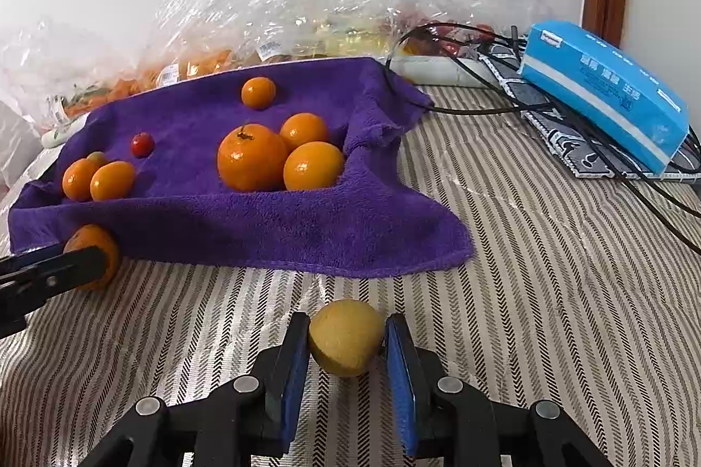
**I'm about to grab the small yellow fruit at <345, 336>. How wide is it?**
about 2.5 cm

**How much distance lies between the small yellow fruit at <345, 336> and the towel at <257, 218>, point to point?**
about 7.1 cm

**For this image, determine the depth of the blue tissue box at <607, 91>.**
about 17.4 cm

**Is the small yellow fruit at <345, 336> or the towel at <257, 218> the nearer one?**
the small yellow fruit

